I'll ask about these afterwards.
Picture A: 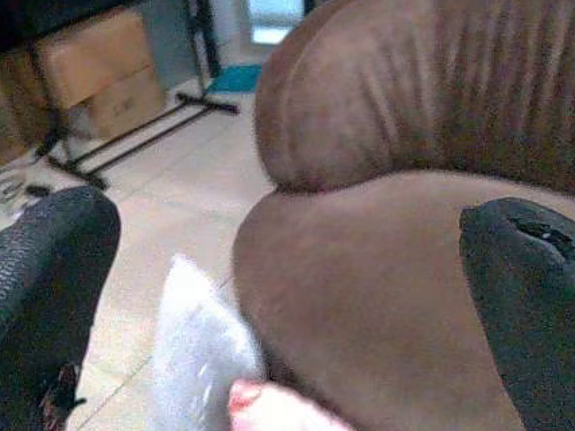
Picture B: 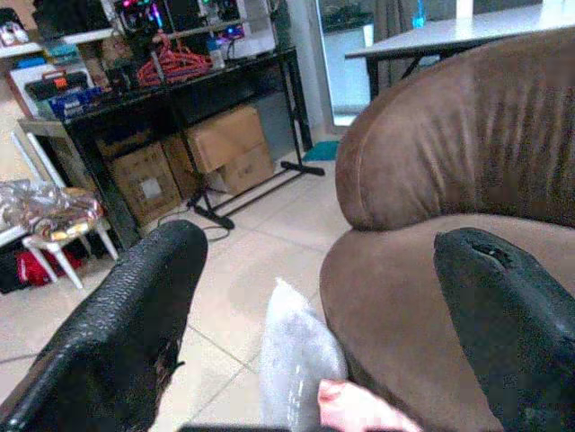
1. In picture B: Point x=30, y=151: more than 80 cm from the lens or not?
Yes
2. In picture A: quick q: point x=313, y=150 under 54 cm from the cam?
No
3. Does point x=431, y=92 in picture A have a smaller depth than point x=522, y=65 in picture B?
No
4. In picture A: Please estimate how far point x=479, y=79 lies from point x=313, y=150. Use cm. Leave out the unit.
28.3
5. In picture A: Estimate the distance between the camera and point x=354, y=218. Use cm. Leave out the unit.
83.8
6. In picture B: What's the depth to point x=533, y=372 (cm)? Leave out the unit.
6.4
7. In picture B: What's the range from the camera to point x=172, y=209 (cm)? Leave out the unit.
205.3
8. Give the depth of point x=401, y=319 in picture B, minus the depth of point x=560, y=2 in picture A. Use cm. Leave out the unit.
-22.4
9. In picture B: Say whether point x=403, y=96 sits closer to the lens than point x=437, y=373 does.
No
